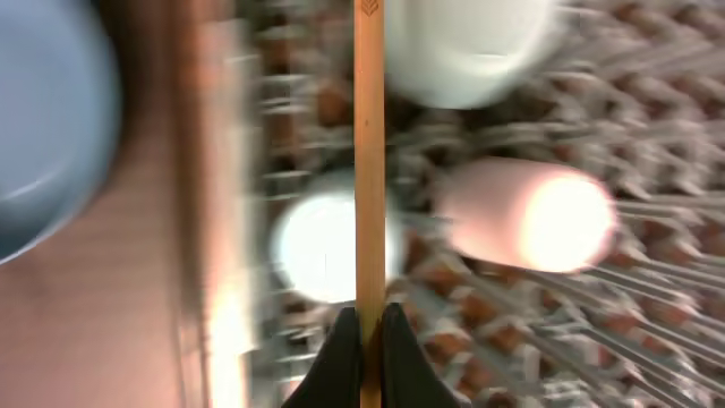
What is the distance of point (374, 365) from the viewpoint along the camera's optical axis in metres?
0.084

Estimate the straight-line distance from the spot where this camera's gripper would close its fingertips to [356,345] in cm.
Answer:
2.2

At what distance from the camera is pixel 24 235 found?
0.226m

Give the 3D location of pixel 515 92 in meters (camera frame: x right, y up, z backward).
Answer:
(0.123, 0.086, -0.285)

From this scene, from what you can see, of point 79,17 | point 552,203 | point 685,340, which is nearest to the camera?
point 552,203

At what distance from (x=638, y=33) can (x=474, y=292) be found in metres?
0.252

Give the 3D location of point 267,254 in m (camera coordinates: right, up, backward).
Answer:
(-0.065, -0.037, -0.262)

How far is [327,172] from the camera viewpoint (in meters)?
0.264

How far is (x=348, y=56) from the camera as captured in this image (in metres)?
0.263

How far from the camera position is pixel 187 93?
0.258 metres

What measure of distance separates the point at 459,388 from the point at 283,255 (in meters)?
0.207

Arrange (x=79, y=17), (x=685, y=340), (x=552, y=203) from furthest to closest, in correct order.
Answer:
(x=685, y=340) → (x=79, y=17) → (x=552, y=203)

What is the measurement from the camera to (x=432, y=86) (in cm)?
21.5

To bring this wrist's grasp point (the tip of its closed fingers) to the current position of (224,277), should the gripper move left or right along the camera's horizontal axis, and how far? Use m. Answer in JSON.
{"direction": "left", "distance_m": 0.098}

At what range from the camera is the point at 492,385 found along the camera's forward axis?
0.297 m

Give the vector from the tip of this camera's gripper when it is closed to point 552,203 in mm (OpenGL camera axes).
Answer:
(100, 34, -94)

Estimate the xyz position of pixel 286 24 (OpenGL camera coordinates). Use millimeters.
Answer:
(-51, 125, -257)

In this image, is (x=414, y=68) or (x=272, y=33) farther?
(x=272, y=33)

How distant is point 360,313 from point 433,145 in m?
0.210

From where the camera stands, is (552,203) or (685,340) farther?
(685,340)

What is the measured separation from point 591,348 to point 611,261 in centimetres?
7.5

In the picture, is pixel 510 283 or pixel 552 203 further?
pixel 510 283

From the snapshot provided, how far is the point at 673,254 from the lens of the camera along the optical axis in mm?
314

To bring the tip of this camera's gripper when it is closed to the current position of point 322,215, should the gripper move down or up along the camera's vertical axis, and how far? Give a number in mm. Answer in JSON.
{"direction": "up", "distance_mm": 28}

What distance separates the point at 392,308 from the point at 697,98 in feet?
1.225

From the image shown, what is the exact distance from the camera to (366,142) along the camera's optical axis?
0.297 feet

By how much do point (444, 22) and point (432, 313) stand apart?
20.5 centimetres
